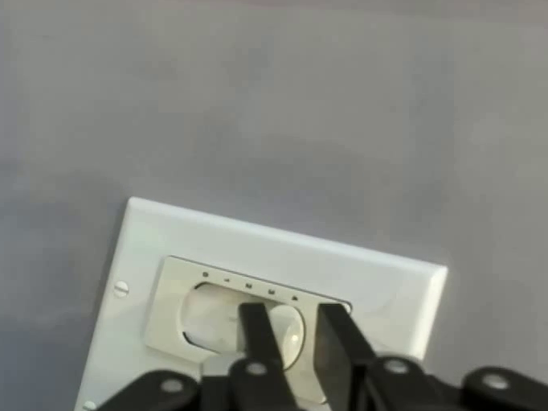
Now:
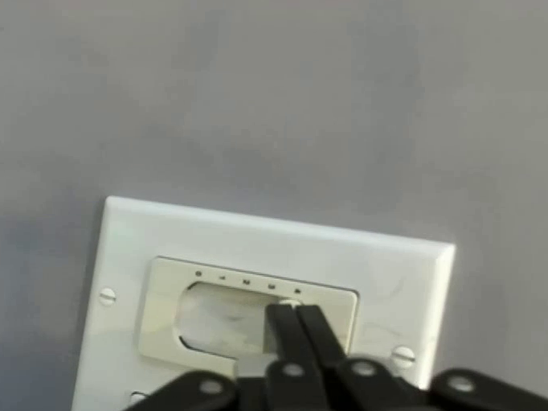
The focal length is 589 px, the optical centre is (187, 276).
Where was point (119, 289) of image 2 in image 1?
[132, 284]
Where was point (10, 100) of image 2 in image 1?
[51, 104]
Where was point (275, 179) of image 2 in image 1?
[285, 193]
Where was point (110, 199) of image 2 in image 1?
[132, 200]
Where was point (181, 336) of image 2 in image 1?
[184, 331]
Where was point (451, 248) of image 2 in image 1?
[443, 270]
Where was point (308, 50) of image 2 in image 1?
[326, 75]
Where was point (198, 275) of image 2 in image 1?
[205, 276]
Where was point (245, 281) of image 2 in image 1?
[247, 285]
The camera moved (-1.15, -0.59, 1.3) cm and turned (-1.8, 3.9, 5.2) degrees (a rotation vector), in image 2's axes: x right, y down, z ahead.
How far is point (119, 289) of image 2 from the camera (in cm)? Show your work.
In image 1: (132, 284)
Lens distortion: small
With the camera's turn undone = (132, 284) rotated by (1.8, -3.9, -5.2) degrees = (91, 272)
Shift in x = 91 - 119 = -28 px
Pixels from centre = 91 - 187 = -96 px
Depth = (focal length · move right - pixels from centre · move ahead) / shift = (589 · (-1.15) - (-96) · 1.3) / (-28) = (-677.35 - (-124.8)) / (-28) = -552.55 / (-28) = 19.7 cm
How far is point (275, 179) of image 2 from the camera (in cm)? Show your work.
In image 1: (285, 193)
Lens distortion: small
With the camera's turn undone = (285, 193) rotated by (1.8, -3.9, -5.2) degrees = (236, 168)
Shift in x = 236 - 275 = -39 px
Pixels from centre = 236 - 187 = 49 px
Depth = (focal length · move right - pixels from centre · move ahead) / shift = (589 · (-1.15) - 49 · 1.3) / (-39) = (-677.35 - 63.7) / (-39) = -741.05 / (-39) = 19.0 cm
